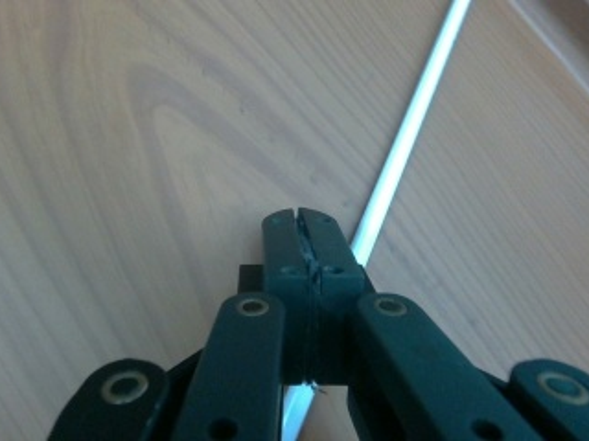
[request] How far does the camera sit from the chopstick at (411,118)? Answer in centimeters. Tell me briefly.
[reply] It's 12.5cm away.
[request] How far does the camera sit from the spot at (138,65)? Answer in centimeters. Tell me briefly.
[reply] It's 11.9cm away.
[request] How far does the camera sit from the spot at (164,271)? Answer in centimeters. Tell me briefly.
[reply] It's 11.0cm away.
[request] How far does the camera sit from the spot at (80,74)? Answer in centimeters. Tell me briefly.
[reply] It's 11.7cm away.
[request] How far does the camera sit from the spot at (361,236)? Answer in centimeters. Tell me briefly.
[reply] It's 11.7cm away.
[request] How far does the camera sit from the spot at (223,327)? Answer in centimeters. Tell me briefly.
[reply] It's 6.4cm away.
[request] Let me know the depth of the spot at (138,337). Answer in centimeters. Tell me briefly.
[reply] That's 10.6cm.
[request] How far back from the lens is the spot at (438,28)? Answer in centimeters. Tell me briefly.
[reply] 13.2cm or so.
